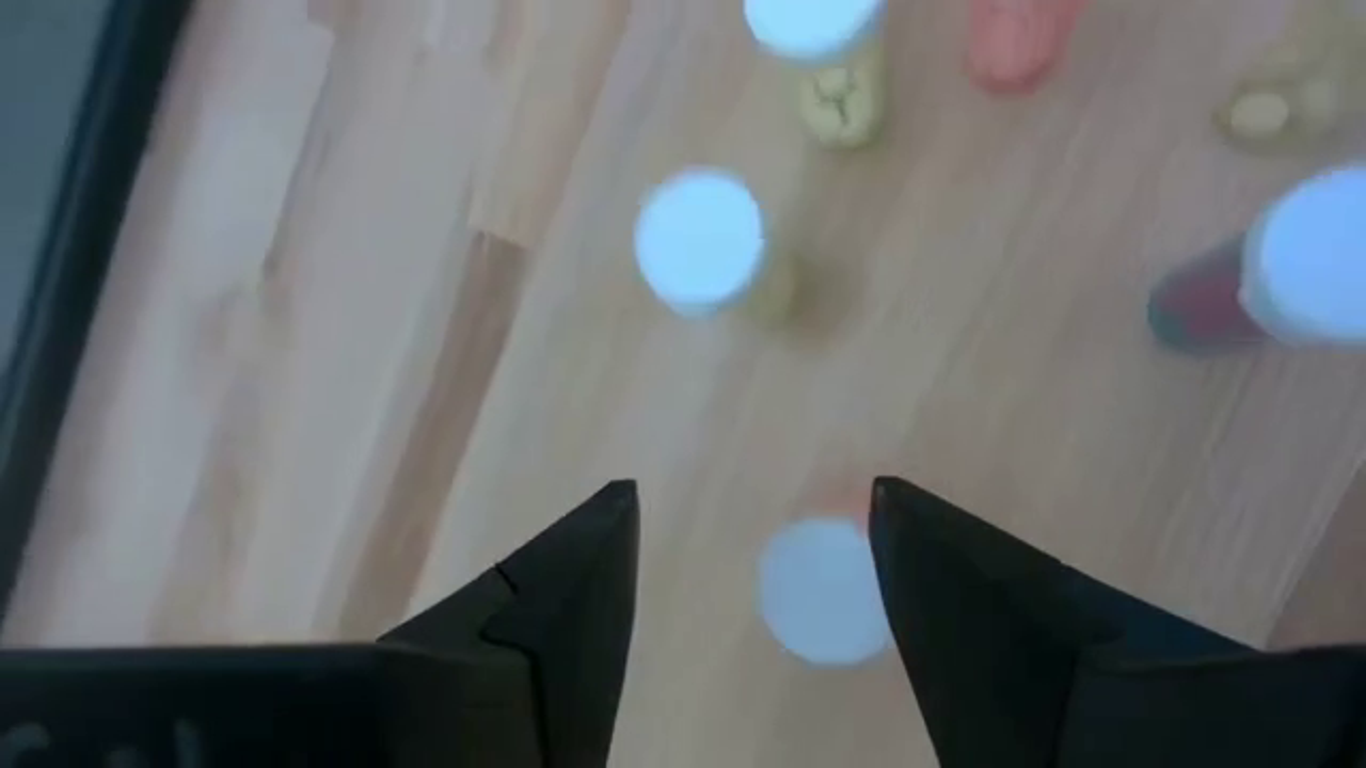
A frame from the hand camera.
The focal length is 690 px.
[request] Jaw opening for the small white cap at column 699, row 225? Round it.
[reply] Approx. 3 cm.
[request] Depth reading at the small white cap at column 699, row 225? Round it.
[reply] Approx. 14 cm.
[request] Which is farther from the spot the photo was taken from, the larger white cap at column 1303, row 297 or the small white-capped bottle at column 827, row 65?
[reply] The small white-capped bottle.
